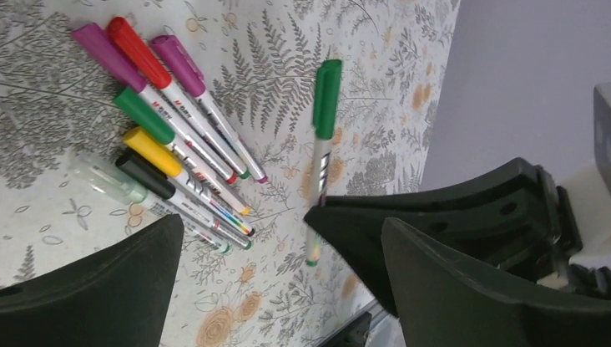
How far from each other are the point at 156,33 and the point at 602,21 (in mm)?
671

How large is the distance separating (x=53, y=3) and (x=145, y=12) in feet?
0.153

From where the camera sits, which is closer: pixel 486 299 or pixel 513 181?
pixel 486 299

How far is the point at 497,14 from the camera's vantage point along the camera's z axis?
646mm

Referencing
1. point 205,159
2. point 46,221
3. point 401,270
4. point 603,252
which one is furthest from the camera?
point 205,159

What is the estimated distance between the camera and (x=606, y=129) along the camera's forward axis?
0.501 ft

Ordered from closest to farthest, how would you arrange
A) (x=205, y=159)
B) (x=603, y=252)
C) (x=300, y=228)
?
(x=603, y=252) → (x=205, y=159) → (x=300, y=228)

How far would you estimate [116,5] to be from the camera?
0.599ft

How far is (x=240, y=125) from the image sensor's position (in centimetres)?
27.7

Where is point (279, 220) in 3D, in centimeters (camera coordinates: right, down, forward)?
(-2.6, 4.5, 34.7)

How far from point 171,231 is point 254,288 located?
22.7cm

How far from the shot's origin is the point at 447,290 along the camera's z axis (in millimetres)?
89

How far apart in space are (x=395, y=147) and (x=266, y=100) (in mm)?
299

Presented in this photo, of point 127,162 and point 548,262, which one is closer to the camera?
point 548,262

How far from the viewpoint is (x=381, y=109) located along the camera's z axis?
472 mm

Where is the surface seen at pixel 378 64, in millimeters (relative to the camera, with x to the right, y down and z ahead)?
(87, -131, 438)

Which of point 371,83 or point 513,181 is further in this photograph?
point 371,83

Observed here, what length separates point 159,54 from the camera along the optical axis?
0.203m

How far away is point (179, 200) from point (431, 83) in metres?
0.506

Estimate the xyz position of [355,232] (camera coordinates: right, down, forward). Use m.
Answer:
(0.029, 0.035, 0.213)

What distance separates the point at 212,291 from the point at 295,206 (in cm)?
11.6

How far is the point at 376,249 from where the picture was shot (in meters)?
0.210

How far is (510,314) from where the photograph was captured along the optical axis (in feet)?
0.213
